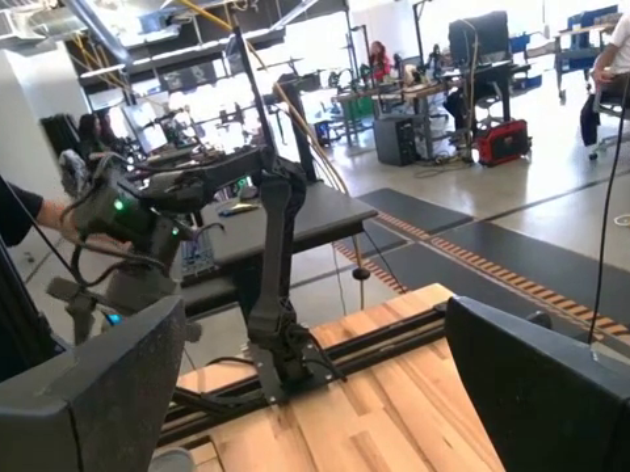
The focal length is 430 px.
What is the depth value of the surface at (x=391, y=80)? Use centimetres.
502.0
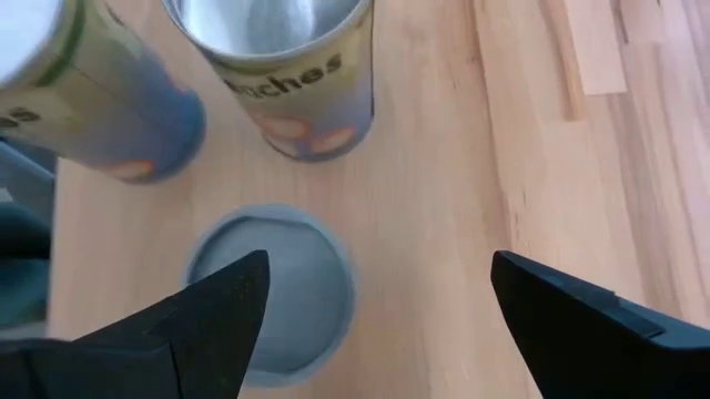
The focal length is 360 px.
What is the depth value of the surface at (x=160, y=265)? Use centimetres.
18.6
